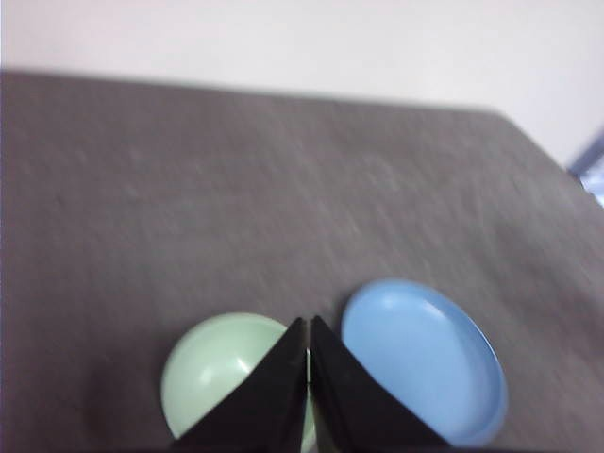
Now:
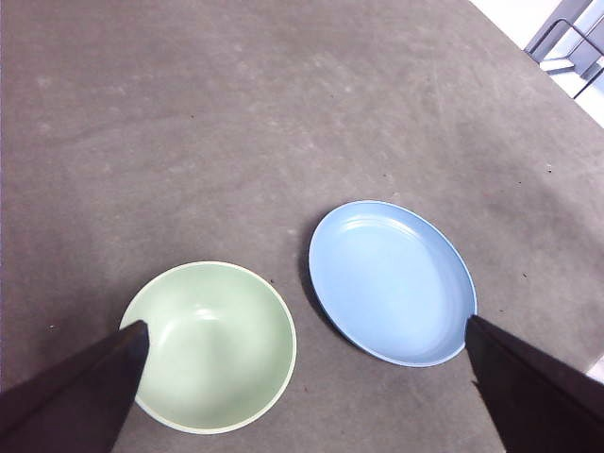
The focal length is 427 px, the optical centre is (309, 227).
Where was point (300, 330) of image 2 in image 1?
hidden
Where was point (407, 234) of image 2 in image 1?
[439, 321]
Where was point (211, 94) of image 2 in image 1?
[271, 178]
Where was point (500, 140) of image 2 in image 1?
[538, 245]
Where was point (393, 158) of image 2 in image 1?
[430, 249]
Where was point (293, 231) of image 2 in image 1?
[330, 303]
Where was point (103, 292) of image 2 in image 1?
[154, 333]
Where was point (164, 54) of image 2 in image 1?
[236, 142]
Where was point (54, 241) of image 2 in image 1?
[122, 283]
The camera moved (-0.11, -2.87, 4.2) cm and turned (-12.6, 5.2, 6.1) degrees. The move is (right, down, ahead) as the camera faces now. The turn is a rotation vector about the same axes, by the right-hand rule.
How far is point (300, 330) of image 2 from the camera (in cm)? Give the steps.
Match in image 1: hidden, so can't triangulate
Depth by eye: about 42.3 cm
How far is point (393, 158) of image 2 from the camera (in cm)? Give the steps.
Match in image 1: (430, 249)
Lens distortion: small
Corrected for the turn = (430, 249) rotated by (12.6, -5.2, -6.1) degrees = (387, 144)
Parallax in y = 144 - 158 = -14 px
Pixels from centre = 144 - 227 = -83 px
Depth = (focal length * move down - pixels from centre * move ahead) / parallax = (427 * (-2.87) - (-83) * 4.2) / (-14) = (-1225.49 - (-348.6)) / (-14) = -876.89 / (-14) = 62.6 cm
